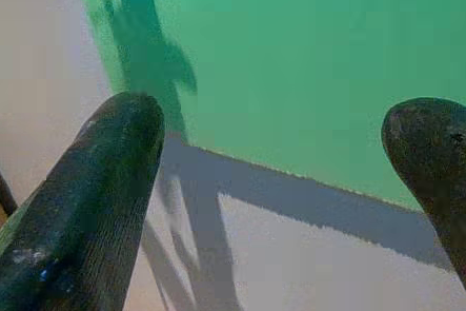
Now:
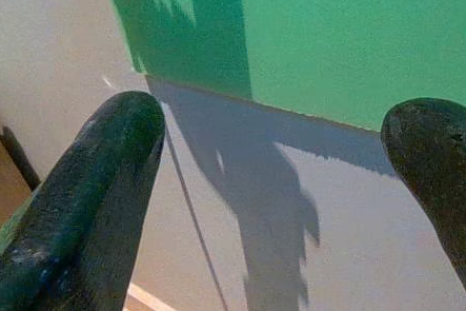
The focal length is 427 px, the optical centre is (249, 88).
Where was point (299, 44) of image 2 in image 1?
[290, 106]
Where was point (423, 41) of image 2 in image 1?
hidden
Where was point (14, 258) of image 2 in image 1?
on the gripper
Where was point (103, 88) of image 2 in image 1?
hidden
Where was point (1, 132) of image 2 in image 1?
out of view
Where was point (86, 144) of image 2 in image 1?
on the gripper
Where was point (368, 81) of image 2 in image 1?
[358, 147]
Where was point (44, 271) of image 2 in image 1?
on the gripper
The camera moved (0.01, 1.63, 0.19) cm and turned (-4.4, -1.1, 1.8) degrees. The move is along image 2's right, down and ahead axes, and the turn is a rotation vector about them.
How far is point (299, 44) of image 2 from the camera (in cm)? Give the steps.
Match in image 1: (290, 106)
Lens distortion: small
With the camera's turn undone = (290, 106) rotated by (4.4, 1.1, -1.8) degrees = (298, 72)
Disparity in y = 72 - 44 = 28 px
Pixels from centre = 72 - 88 = -16 px
Depth = (focal length × move down - pixels from centre × move ahead) / disparity = (427 × 1.63 - (-16) × 0.19) / 28 = (696.01 - (-3.04)) / 28 = 699.05 / 28 = 25.0 cm
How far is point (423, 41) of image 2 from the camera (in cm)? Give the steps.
Match in image 1: hidden, so can't triangulate
Estimated depth ≈ 20.5 cm
